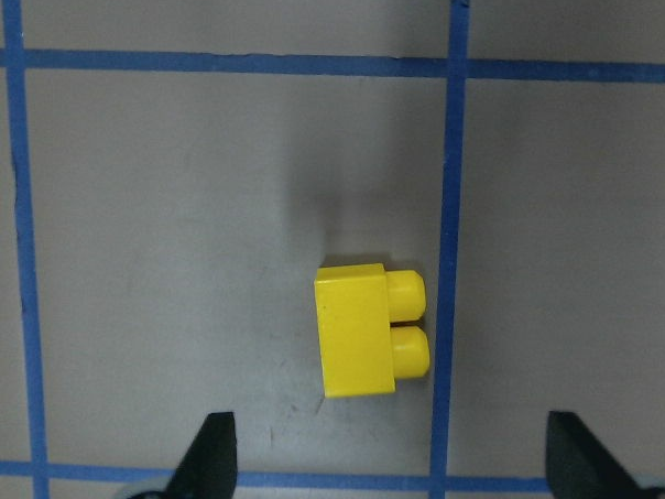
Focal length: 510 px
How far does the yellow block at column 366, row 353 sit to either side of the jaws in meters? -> Left by 0.007 meters.
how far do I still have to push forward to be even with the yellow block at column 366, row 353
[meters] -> About 0.100 meters.
